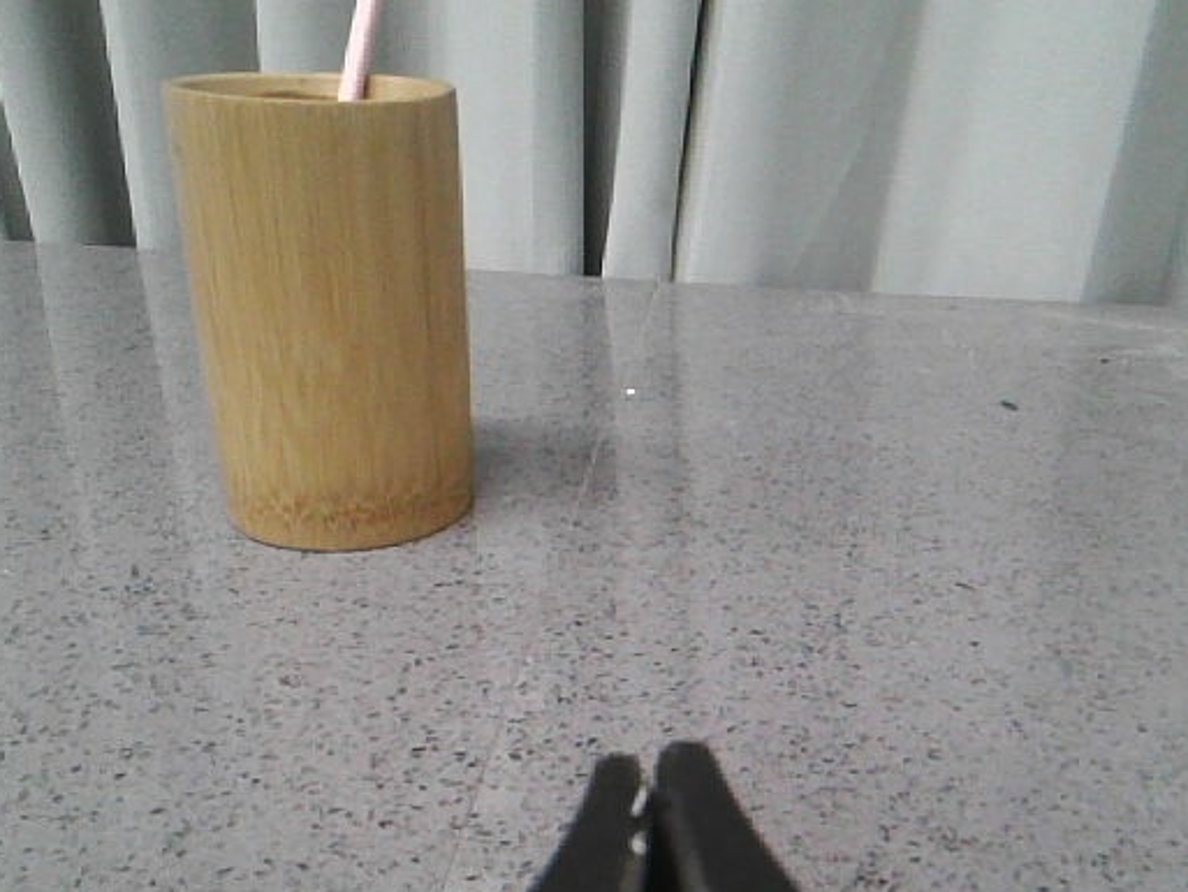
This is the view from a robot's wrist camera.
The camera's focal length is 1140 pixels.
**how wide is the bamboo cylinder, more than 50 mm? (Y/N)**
Y.

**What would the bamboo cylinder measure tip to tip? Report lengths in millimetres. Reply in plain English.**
The object referred to as the bamboo cylinder is roughly 147 mm long.

